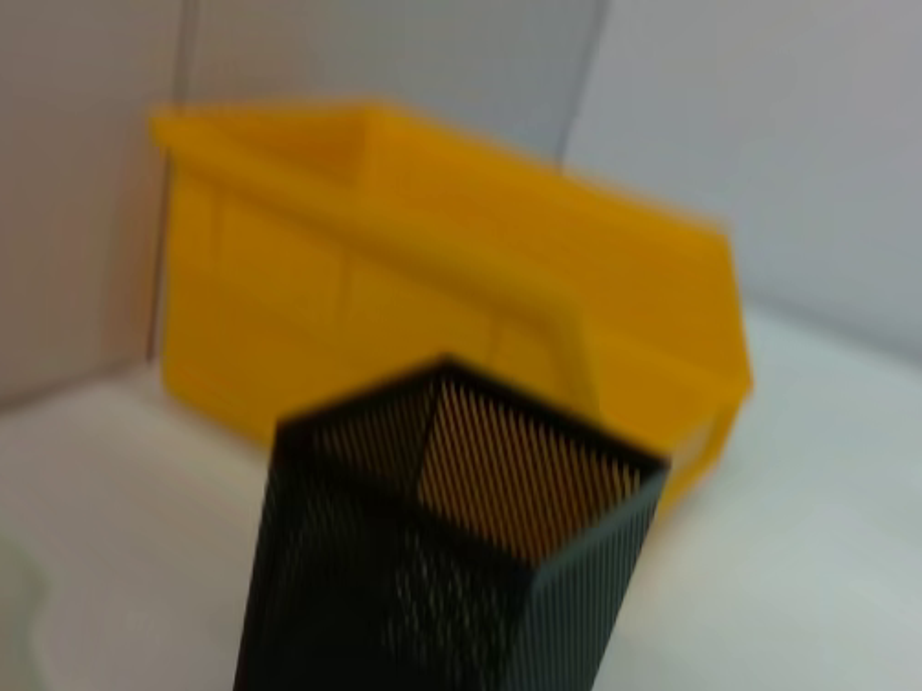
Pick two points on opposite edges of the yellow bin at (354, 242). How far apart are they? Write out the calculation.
Real size ~ 23.9 cm
Edges: (168, 251), (742, 338)
Size in pixels = sqrt((742 - 168)**2 + (338 - 251)**2) = 581 px
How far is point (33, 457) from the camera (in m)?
0.427
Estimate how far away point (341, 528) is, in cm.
26.0
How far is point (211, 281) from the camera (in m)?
0.427
